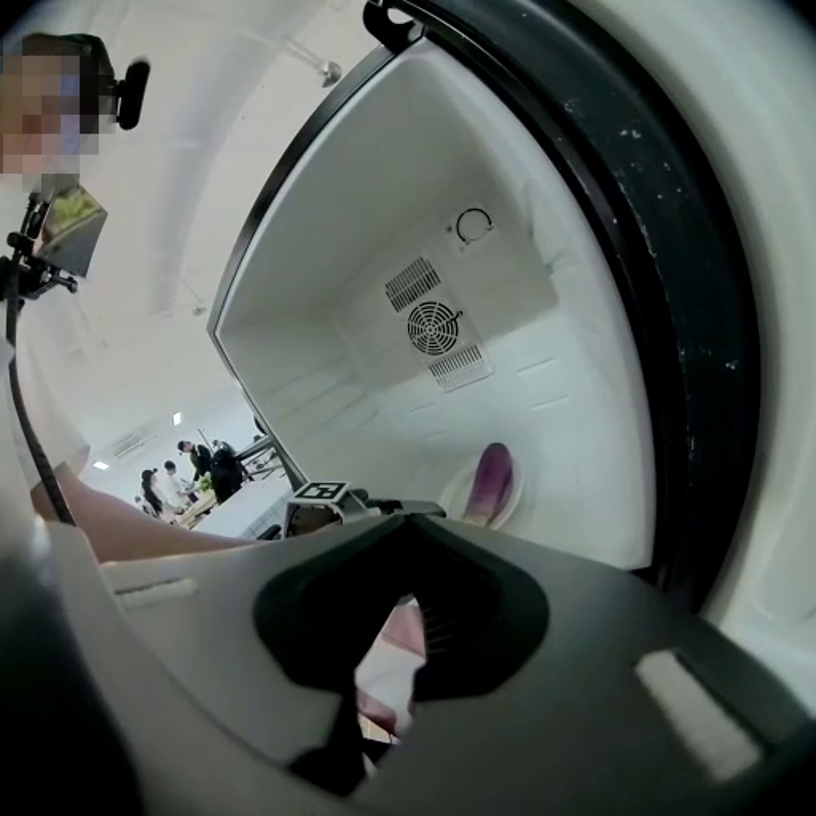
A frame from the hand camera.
the round fan width across: 8.1 centimeters
